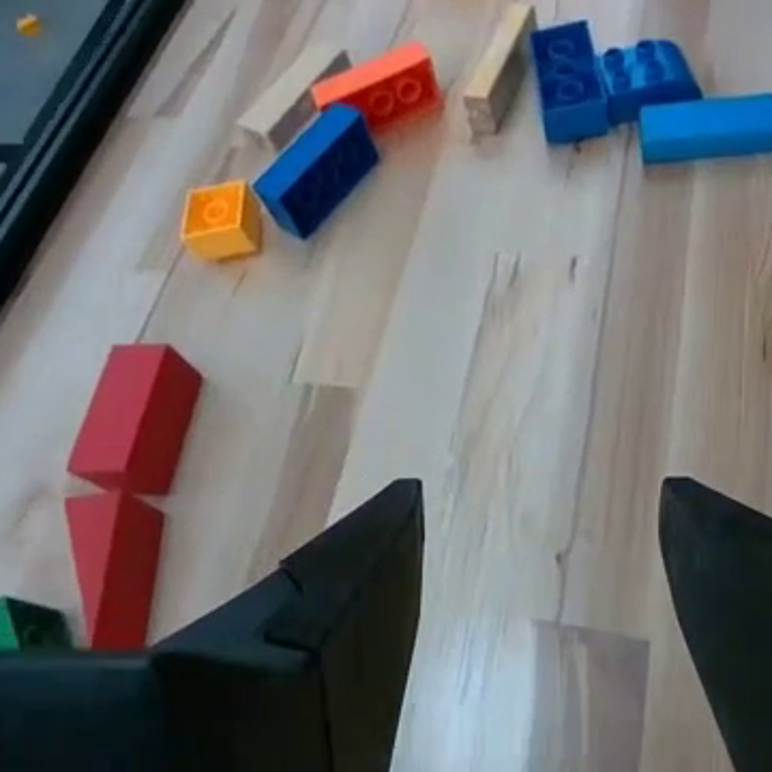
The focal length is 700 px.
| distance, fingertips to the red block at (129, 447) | 9 inches |
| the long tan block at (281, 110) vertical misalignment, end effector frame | 3 inches up |
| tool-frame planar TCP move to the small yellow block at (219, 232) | 5 inches to the left / 1 inch up |
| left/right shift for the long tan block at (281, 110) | 5 inches to the left |
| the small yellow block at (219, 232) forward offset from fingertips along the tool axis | 10 inches |
